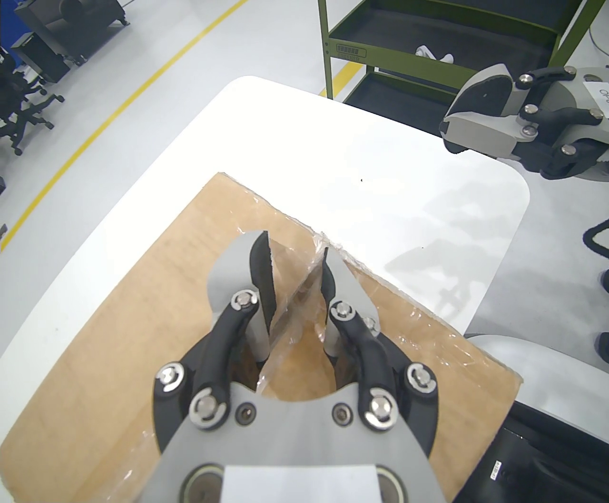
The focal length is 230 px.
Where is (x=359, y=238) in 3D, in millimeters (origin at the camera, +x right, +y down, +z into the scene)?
(90, -21, 322)

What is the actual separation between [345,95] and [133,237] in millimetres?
1361

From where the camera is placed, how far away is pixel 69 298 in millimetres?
389

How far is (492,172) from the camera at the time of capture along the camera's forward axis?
0.311 m

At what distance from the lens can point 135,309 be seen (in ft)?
0.537

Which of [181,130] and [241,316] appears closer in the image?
[241,316]

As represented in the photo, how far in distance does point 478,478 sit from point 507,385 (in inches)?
24.73

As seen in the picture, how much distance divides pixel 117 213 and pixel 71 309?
0.193m

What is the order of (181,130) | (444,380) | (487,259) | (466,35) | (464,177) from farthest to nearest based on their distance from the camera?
1. (181,130)
2. (466,35)
3. (464,177)
4. (487,259)
5. (444,380)

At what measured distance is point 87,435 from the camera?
14.0 centimetres

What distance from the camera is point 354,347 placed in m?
0.076

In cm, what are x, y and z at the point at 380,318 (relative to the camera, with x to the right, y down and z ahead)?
(4.9, 3.7, 13.0)

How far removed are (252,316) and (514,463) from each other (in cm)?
75.1

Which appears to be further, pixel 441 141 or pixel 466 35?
pixel 466 35

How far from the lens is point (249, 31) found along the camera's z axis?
68.53 inches

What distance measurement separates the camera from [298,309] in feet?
0.450

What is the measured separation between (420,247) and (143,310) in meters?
0.313

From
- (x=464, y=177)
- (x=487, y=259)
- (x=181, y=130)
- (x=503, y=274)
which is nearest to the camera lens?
(x=487, y=259)

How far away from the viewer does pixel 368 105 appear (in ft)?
3.392

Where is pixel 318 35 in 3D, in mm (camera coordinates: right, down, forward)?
(160, -1552, 1539)

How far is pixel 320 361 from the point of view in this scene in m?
0.129

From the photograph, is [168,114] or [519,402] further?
[168,114]

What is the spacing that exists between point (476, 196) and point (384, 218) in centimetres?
12.9
